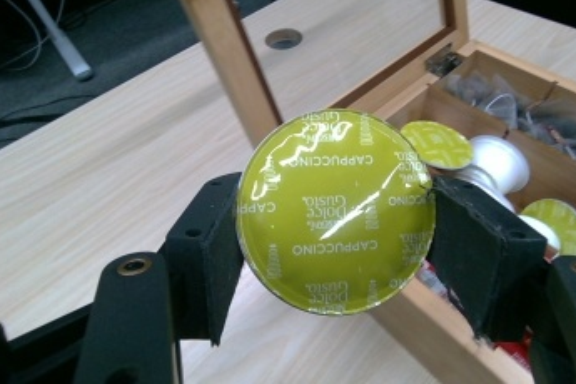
the yellow-green foil lid at 334,217 aperture needed (inches) = 1.9
